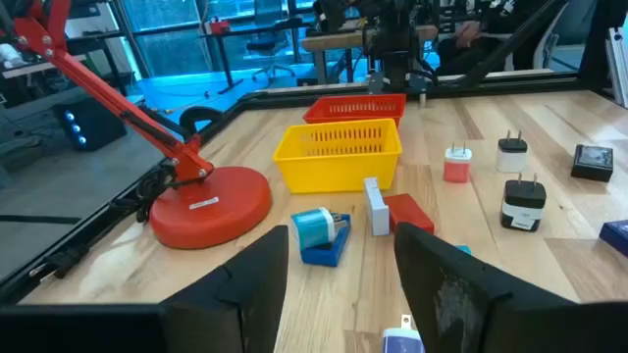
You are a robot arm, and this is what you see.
### Trimming the picture from its right side, which would disappear sooner: the red block seen at (406, 212) or the black plug-like cube seen at (592, 168)?
the black plug-like cube

### If the red block seen at (406, 212) slid steadily rightward across the picture while the black plug-like cube seen at (592, 168) stayed put, would their side-to-side gap shrink at first?
yes

